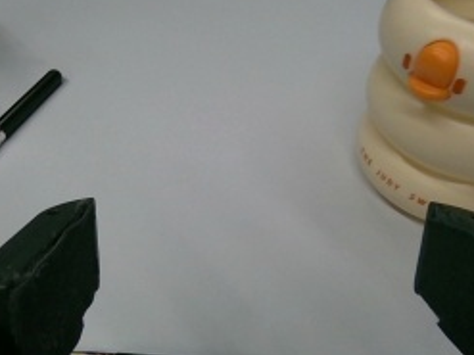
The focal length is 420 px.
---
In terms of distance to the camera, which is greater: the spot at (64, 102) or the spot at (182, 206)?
The spot at (64, 102).

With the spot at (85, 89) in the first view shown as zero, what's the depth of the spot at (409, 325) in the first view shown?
Around -14.1 cm.

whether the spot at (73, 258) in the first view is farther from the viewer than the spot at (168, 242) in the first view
Nope.

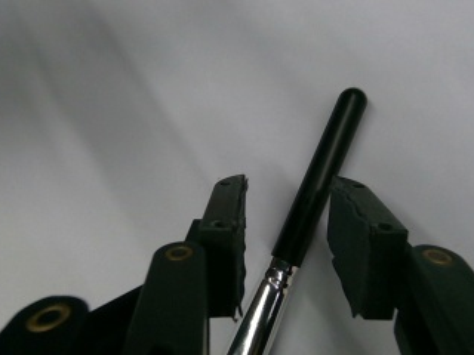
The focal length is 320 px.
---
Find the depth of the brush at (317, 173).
Around 12.4 cm.

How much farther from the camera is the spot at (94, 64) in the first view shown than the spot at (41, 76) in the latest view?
16.3 cm.

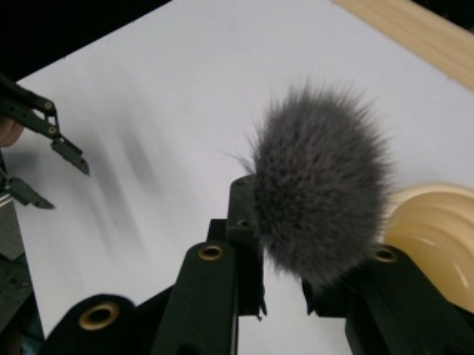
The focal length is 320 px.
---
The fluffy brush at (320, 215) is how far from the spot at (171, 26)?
Around 51.9 cm.

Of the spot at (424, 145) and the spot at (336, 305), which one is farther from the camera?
The spot at (424, 145).

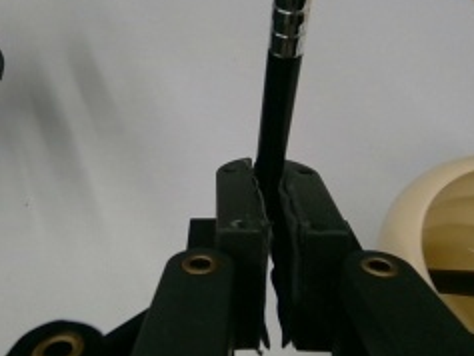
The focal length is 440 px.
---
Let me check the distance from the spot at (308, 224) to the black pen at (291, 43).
Around 3.5 cm.

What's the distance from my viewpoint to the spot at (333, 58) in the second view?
Around 14.5 cm.

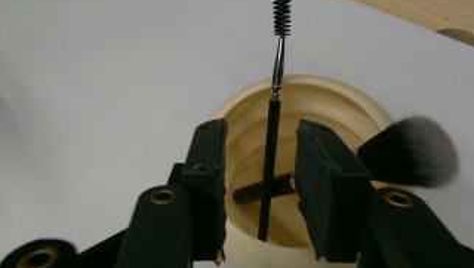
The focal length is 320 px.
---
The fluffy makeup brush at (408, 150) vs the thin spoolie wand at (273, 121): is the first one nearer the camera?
Yep.

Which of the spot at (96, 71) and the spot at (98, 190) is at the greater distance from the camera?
The spot at (96, 71).

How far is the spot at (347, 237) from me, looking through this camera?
Around 7.8 cm.

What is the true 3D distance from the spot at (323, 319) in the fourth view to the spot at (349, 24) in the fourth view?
Around 34.1 cm.

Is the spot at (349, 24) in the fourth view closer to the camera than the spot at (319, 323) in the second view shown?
Nope.

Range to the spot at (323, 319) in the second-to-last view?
Around 8.2 cm.

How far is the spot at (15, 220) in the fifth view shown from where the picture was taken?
Around 26.7 cm.

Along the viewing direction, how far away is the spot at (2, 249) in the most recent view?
Around 25.7 cm.

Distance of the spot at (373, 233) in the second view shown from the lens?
Around 6.8 cm.

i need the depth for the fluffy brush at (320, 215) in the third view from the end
Around 6.6 cm.

